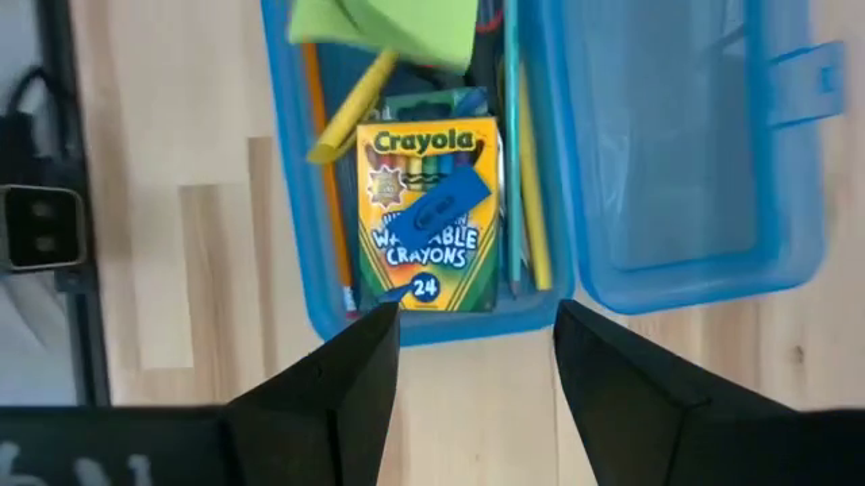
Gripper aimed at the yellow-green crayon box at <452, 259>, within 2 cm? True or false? False.
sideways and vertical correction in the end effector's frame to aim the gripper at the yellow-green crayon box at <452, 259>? Left 0.3 cm, down 3.0 cm.
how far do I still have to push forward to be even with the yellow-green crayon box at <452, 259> 11.1 cm.
